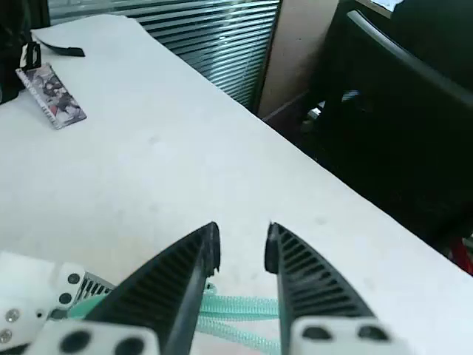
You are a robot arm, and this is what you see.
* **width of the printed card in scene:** 49 mm
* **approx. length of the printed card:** 96 mm
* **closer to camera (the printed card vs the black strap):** the printed card
